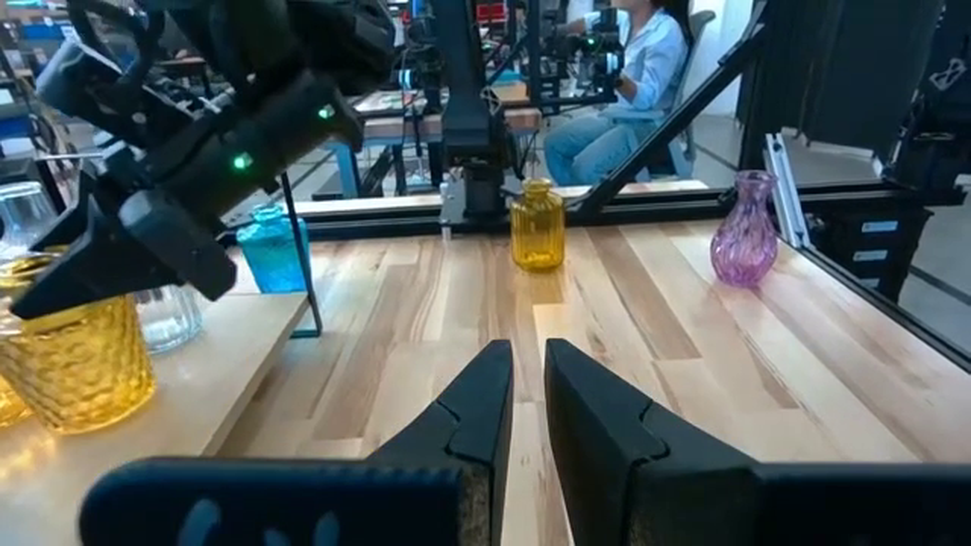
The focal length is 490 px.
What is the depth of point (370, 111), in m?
1.806
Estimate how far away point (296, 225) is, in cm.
44.2
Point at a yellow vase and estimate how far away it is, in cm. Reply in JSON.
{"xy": [76, 364], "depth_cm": 28.6}
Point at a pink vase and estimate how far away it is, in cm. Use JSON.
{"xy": [744, 243], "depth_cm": 47.9}
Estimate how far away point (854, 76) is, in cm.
56.1
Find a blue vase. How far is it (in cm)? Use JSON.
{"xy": [264, 240], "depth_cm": 50.2}
